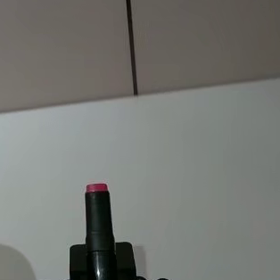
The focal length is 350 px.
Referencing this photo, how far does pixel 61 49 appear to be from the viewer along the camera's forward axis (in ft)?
1.34

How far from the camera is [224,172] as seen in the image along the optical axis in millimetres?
354

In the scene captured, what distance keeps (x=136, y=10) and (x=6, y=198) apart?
245 millimetres

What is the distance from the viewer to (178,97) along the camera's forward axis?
445 mm

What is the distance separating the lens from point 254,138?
0.39 metres

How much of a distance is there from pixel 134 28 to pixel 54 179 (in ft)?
0.63

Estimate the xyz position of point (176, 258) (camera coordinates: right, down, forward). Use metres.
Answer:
(0.030, 0.098, 0.294)

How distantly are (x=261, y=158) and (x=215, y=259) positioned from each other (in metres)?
0.12

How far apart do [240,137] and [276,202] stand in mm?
89

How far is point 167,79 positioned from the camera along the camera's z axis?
0.46 m

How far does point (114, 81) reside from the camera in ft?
1.49

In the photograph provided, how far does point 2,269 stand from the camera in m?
0.30

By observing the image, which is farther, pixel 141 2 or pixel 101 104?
pixel 101 104

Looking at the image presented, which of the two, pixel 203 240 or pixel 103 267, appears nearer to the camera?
pixel 103 267

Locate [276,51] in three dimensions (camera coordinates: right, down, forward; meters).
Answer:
(0.165, -0.108, 0.453)

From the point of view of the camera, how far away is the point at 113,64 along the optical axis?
1.424 feet

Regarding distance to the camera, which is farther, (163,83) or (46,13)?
(163,83)
